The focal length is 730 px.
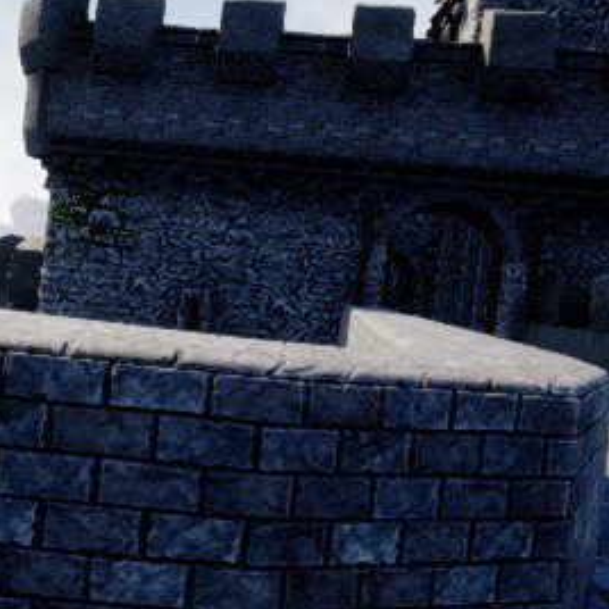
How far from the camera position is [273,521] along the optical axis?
2009 mm

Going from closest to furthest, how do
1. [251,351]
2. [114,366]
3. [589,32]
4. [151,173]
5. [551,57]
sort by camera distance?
1. [114,366]
2. [251,351]
3. [551,57]
4. [151,173]
5. [589,32]

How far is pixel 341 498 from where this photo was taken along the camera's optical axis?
210cm

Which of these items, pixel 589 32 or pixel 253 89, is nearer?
pixel 253 89

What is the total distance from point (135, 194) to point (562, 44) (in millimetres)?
13204

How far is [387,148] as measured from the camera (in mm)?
16966

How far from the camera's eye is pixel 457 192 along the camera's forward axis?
56.9 ft

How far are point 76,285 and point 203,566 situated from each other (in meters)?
16.7

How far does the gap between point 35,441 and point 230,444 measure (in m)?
0.53

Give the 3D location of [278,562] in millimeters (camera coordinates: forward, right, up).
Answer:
(2024, -86, -704)

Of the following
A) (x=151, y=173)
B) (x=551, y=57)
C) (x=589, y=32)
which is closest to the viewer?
(x=551, y=57)

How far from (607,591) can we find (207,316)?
14.3m

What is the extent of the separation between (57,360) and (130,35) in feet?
53.7

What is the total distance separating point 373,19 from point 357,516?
1595cm

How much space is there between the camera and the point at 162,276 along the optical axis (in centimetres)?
1761

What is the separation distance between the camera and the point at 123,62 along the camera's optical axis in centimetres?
1668

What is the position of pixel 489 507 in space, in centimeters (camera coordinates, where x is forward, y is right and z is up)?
(233, 54, -62)

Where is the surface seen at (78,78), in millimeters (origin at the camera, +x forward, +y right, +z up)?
(17071, -5599, 5555)

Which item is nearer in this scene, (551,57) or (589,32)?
(551,57)

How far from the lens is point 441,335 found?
5263 millimetres

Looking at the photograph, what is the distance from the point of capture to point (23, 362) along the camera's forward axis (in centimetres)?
188

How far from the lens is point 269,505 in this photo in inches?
78.8

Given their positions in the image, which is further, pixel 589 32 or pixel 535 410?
pixel 589 32
